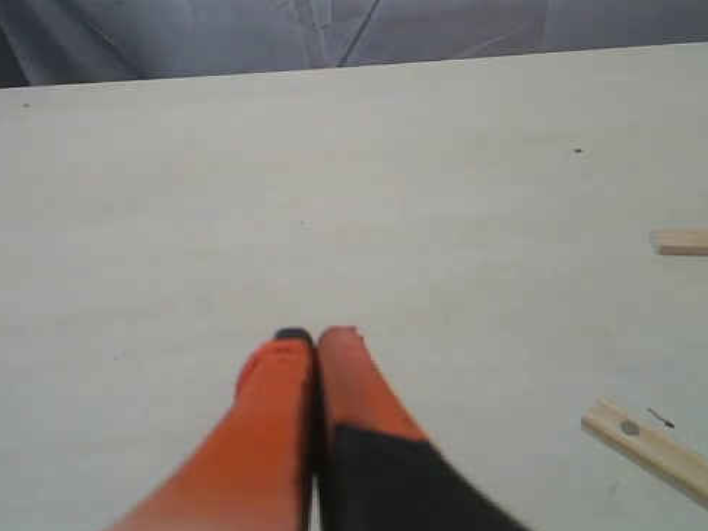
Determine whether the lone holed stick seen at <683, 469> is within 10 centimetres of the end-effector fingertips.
no
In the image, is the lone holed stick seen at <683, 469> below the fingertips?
yes
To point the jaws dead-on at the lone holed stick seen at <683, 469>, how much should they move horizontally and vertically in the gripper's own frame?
15.7 centimetres right / 14.8 centimetres down
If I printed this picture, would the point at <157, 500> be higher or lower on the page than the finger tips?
lower
